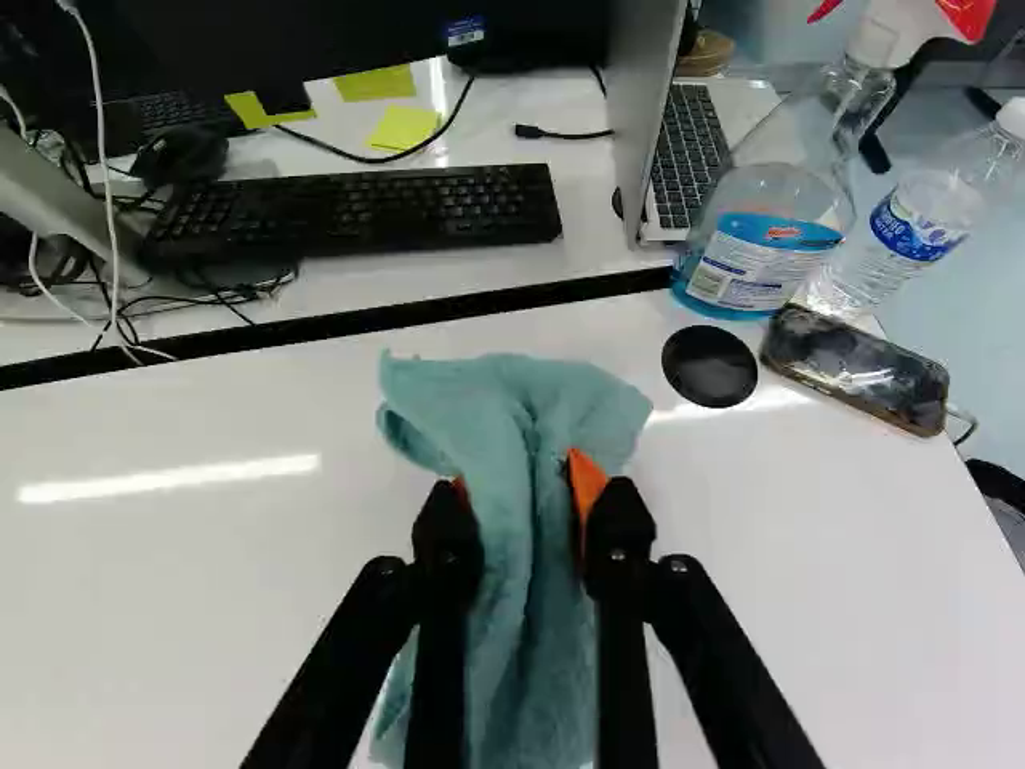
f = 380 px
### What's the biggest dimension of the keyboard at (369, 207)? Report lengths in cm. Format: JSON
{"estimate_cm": 43.1}

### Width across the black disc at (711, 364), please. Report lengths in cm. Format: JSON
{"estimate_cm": 9.1}

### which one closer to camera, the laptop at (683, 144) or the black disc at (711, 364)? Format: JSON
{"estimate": "black disc"}

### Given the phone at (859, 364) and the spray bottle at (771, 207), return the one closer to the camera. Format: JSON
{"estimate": "spray bottle"}

